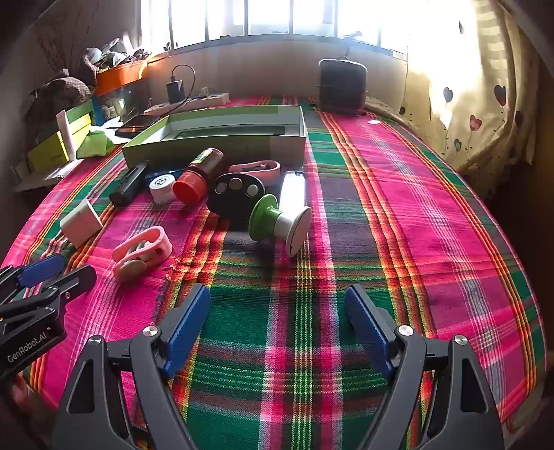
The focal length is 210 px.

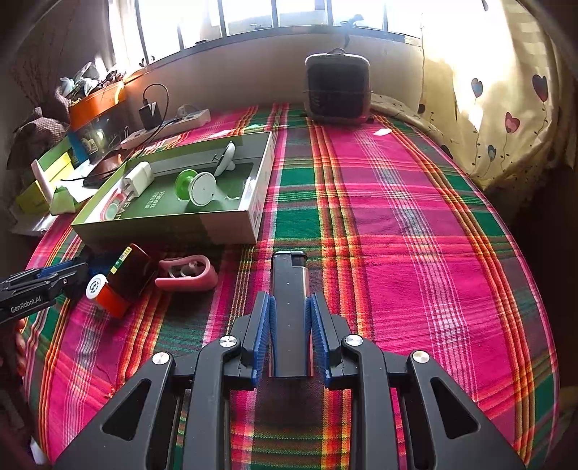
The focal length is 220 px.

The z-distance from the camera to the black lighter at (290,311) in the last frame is 4 inches.
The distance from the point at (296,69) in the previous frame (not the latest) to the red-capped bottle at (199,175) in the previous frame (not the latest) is 23 inches.
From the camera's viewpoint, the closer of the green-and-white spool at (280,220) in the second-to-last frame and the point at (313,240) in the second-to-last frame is the green-and-white spool at (280,220) in the second-to-last frame.
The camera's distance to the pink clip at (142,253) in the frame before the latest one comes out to 5 inches.
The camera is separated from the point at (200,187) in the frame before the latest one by 7 inches.
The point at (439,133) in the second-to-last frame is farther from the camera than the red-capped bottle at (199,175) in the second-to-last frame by 9 inches.
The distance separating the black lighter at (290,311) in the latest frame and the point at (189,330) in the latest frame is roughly 3 inches.
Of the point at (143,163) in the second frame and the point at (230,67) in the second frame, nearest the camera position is the point at (143,163) in the second frame.
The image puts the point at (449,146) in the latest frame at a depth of 14 inches.
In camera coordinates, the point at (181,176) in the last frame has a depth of 8 inches.
